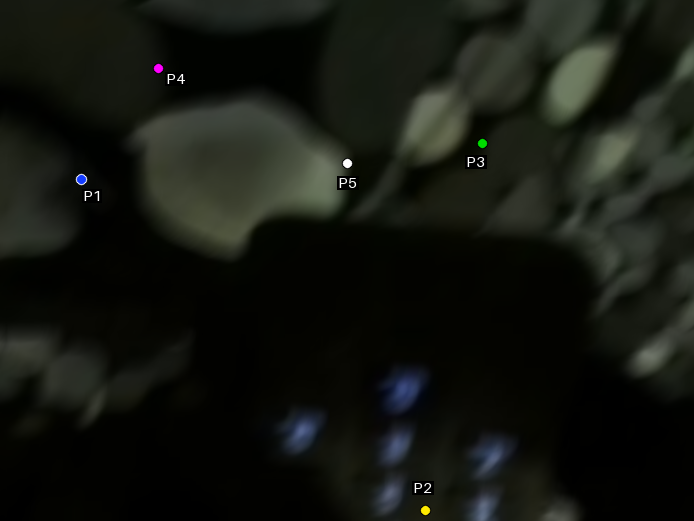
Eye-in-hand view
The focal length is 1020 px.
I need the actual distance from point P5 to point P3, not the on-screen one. 13.6 centimetres
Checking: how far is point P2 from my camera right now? 15.8 centimetres
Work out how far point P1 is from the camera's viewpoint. 44.9 centimetres
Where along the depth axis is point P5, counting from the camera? 46.2 centimetres
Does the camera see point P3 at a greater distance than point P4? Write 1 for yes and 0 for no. 1
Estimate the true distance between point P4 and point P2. 27.9 centimetres
